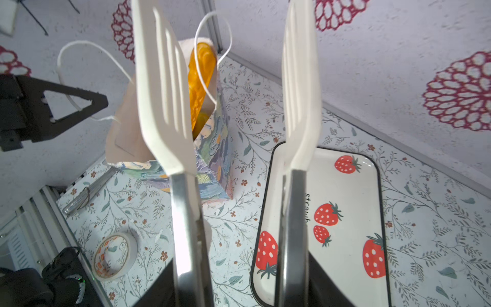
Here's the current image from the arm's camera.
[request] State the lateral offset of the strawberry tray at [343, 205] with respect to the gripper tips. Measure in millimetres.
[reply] 242 mm to the right
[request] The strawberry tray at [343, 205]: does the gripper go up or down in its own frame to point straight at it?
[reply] Down
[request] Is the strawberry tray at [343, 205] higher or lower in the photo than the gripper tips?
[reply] Higher
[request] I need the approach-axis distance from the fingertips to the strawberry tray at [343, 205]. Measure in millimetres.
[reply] Approx. 246 mm
